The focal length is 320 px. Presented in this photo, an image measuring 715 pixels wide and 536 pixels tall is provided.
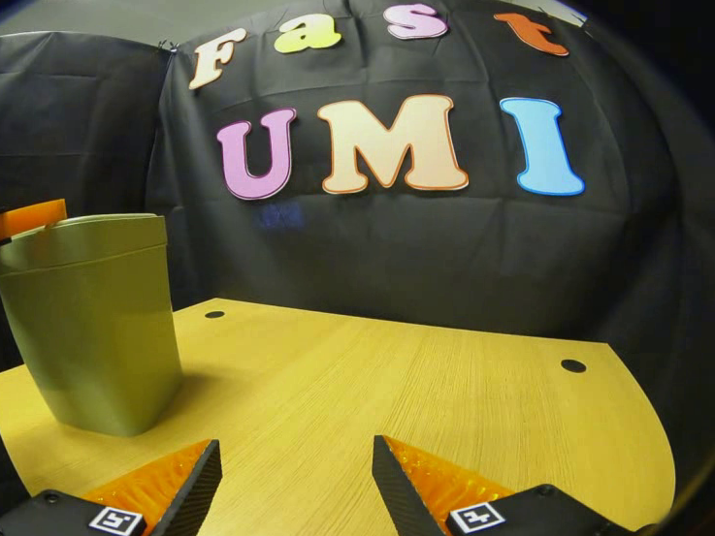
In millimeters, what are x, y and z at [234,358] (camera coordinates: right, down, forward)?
(-216, 177, 510)

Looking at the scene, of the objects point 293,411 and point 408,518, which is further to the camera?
point 293,411

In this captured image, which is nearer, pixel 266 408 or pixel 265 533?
pixel 265 533

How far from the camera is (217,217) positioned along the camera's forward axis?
91.0 cm

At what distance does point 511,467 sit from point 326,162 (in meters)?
0.774

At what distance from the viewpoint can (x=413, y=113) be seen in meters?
0.668

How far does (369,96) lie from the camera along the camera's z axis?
69.8cm

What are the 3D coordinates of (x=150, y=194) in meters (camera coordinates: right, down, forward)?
(-0.753, -0.367, 1.009)

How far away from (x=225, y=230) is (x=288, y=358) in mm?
570

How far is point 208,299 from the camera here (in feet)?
3.215

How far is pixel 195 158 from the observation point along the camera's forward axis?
0.915m

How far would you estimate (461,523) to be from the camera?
0.056 m

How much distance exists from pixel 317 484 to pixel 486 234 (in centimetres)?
61.1

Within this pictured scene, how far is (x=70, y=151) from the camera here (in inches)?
27.97

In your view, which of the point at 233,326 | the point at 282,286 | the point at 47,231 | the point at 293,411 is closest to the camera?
the point at 47,231

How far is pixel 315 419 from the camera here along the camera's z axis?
342 millimetres

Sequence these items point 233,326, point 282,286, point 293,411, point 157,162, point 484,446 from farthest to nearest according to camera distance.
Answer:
point 157,162, point 282,286, point 233,326, point 293,411, point 484,446

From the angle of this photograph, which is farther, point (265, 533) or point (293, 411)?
point (293, 411)

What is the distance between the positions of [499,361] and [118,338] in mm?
577

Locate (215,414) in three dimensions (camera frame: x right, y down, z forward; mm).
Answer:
(-175, 206, 332)

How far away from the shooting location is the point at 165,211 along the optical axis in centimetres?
100.1

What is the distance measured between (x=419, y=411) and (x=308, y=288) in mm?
529

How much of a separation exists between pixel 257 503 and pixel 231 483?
1.58 inches
